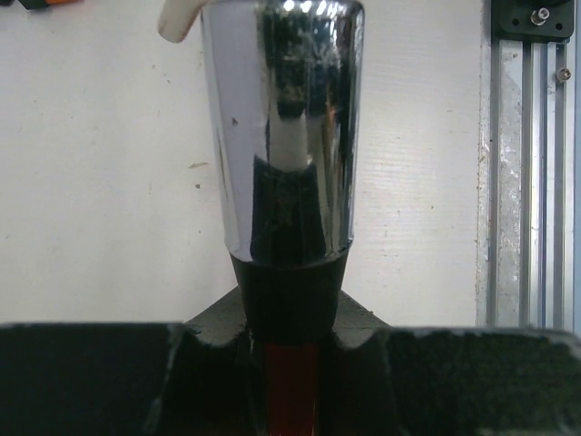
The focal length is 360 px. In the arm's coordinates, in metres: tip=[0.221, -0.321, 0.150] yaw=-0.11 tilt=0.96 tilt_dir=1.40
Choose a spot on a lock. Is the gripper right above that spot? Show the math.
Lock: at (282, 136)
Going straight down, the gripper lands at: (291, 264)
Gap right in the picture ≈ -0.009 m
Gap up in the picture ≈ 0.023 m
Picture right, in the arm's axes = (cos(yaw), sin(yaw)) = (cos(-0.11), sin(-0.11)) = (0.994, -0.110)
Picture up, in the arm's axes = (-sin(yaw), cos(yaw)) = (0.110, 0.994)
Move = gap right × picture right + gap up × picture up = -0.009 × (0.994, -0.110) + 0.023 × (0.110, 0.994) = (-0.006, 0.024) m
New position = tip + move = (0.221, -0.321) + (-0.006, 0.024) = (0.215, -0.297) m
Distance to move = √((-0.006)² + 0.024²) = 0.025 m
Lined up (within 0.02 m)? 0.025 ≥ 0.02, so no
